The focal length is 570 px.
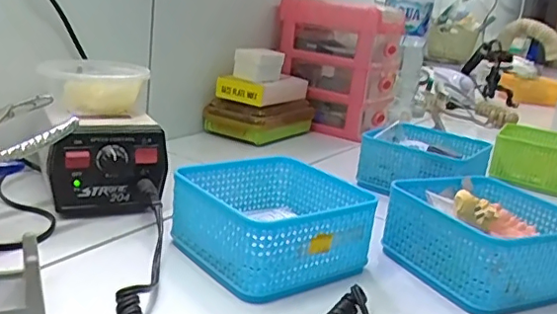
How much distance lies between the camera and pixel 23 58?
58.5 cm

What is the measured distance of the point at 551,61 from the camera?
2.36 meters

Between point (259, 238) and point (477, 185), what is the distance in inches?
10.56

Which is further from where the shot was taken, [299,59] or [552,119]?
[552,119]

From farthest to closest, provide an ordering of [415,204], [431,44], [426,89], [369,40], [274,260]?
[431,44] → [426,89] → [369,40] → [415,204] → [274,260]

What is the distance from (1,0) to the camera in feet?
1.82

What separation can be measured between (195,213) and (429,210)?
0.19 meters

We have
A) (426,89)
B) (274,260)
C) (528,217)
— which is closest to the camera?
(274,260)

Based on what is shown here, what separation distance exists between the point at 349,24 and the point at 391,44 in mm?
96

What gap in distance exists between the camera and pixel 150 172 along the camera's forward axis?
52.7 cm

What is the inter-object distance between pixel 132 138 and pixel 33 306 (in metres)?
0.19

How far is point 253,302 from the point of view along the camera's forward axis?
0.41 m

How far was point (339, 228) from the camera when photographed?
1.432ft

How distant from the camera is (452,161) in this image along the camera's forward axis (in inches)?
24.29

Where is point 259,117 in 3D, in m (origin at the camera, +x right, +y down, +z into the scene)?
(-0.027, -0.057, 0.804)

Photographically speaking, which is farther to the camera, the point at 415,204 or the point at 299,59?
the point at 299,59

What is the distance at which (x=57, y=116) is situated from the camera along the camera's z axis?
54.2cm

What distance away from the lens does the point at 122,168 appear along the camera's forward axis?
0.51 meters

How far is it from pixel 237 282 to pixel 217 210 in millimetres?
54

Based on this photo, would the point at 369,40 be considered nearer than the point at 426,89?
Yes

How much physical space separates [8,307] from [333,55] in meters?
0.67

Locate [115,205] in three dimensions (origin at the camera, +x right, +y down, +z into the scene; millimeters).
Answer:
(-151, 45, 524)

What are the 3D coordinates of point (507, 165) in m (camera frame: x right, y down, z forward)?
(0.304, 0.011, 0.757)
